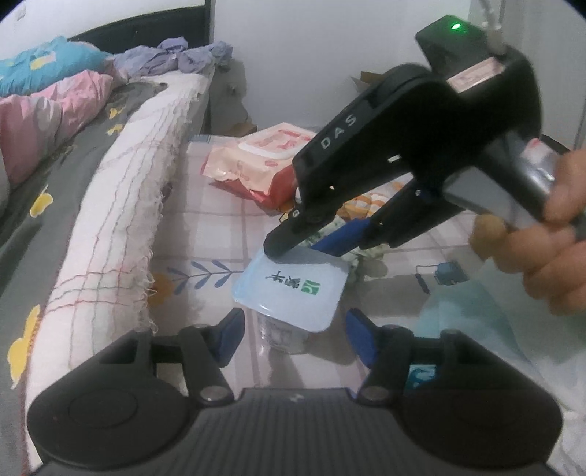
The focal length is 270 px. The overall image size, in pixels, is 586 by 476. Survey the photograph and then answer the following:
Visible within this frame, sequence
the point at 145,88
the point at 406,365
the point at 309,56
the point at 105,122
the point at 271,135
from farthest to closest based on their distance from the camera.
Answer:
the point at 309,56 → the point at 145,88 → the point at 105,122 → the point at 271,135 → the point at 406,365

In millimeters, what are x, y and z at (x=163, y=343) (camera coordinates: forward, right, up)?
(86, -48, -33)

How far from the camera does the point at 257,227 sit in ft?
0.998

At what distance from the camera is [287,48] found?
1384 millimetres

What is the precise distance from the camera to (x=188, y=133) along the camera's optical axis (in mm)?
456

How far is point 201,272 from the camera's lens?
9.63 inches

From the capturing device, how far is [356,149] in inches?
3.87

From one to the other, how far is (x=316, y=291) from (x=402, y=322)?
0.122 m

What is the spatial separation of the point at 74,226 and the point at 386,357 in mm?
276

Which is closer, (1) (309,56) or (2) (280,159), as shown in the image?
(2) (280,159)

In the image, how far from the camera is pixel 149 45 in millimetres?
1087

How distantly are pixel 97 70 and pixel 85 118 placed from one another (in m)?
0.301

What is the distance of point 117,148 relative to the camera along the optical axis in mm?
333

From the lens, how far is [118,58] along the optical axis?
1.021 m

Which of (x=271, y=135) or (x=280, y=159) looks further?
(x=271, y=135)

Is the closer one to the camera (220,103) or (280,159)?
(280,159)

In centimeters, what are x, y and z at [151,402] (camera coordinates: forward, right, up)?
(5.1, -3.5, -3.6)

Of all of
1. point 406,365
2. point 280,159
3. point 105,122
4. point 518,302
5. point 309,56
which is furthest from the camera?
point 309,56

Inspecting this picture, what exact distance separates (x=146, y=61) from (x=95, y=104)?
2.643 ft

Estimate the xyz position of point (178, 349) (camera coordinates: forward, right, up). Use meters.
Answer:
(0.085, -0.042, -0.034)

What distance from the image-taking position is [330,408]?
55 mm

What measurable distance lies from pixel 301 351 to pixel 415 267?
159mm

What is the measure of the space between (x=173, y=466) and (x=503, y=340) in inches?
7.49
